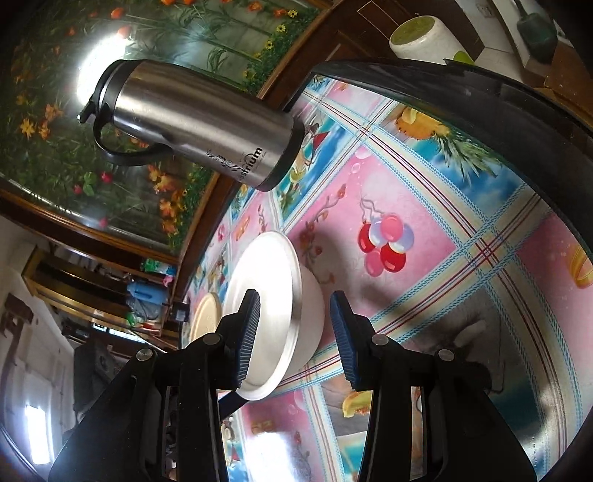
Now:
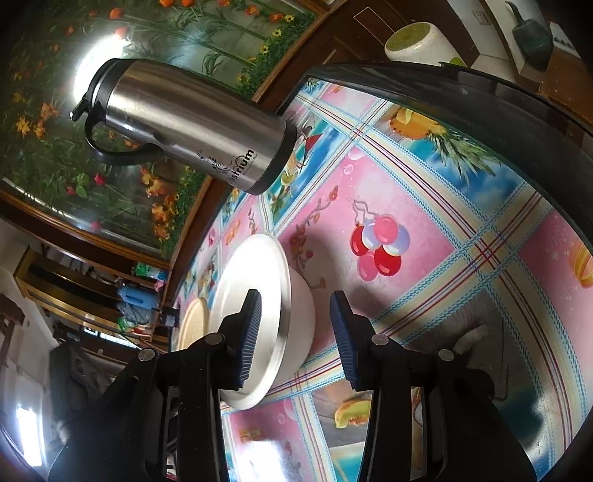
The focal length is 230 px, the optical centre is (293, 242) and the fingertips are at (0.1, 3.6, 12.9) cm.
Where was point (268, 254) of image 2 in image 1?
[278, 251]
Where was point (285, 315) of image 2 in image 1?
[297, 308]
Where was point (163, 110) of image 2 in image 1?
[171, 110]
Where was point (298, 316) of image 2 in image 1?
[308, 310]
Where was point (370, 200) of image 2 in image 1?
[376, 198]
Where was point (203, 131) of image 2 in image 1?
[211, 130]
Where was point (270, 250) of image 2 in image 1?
[280, 247]
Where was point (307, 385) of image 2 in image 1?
[316, 376]
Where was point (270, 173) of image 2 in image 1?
[279, 170]
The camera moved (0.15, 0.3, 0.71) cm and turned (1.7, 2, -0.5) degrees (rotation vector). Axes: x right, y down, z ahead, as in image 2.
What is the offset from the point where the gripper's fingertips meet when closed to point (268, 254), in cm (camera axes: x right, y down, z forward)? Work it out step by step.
Same point in image 1: (278, 251)
Lens distortion: small
Corrected for the turn = (278, 251) rotated by (-1.7, -2, 0.5) degrees = (270, 258)
Shift in y = 258 - 254 = 4 px, too small to triangulate
Depth by eye ≈ 16.7 cm
Right of the camera = (x - centre x) · depth / focal length = (268 - 293) · 16.7 / 230 = -1.8 cm
Down from the camera = (y - centre y) · depth / focal length = (254 - 242) · 16.7 / 230 = 0.9 cm
Offset = (right, down, depth) - fingertips = (-1.8, 0.9, 16.7) - (0.1, 3.6, 12.9) = (-1.9, -2.7, 3.8) cm
Would the fingertips close on that exact spot? no
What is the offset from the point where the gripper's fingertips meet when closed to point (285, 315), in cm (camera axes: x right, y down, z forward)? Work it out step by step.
Same point in image 1: (297, 308)
Lens distortion: small
Corrected for the turn = (297, 308) rotated by (-1.7, -2, 0.5) degrees = (288, 315)
Shift in x = 288 - 285 = 3 px, too small to triangulate
Depth by eye ≈ 11.7 cm
Right of the camera ≈ -0.4 cm
Down from the camera ≈ 3.9 cm
Offset = (right, down, depth) - fingertips = (-0.4, 3.9, 11.7) - (0.1, 3.6, 12.9) = (-0.5, 0.3, -1.2) cm
Would the fingertips close on that exact spot? yes
